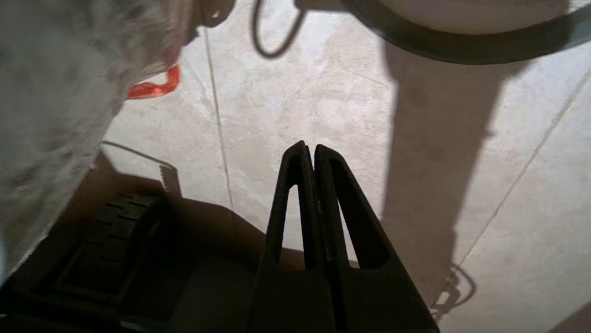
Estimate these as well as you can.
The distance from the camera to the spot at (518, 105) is 31.6 cm.
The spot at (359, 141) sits 37.8 cm from the camera.
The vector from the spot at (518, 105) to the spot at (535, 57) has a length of 6.0 cm.
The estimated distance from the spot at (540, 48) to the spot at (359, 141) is 16.9 cm.
